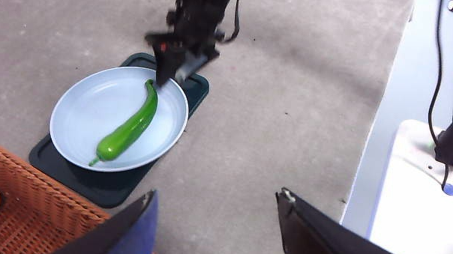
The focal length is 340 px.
<question>Is the basket at (25, 210) sitting left or right of the fingertips?</question>
<answer>The side of the gripper that the basket at (25, 210) is on is the left.</answer>
<question>Given the gripper's current pointing direction, how far ahead of the fingertips is the basket at (25, 210)? No need to be exact.</question>
<answer>Along the tool axis, the basket at (25, 210) sits beyond the tool tip by 263 millimetres.</answer>
<question>In the wrist cam view, is the basket at (25, 210) up or down from where the gripper points, and by how much? No need to be exact.</question>
<answer>The vertical component of the basket at (25, 210)'s offset from the gripper axis, in the wrist image, is 178 millimetres down.</answer>
